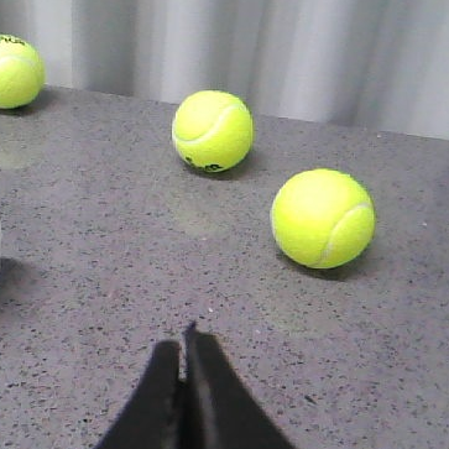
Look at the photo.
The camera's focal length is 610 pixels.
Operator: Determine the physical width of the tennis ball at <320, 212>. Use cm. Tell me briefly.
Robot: 6.5 centimetres
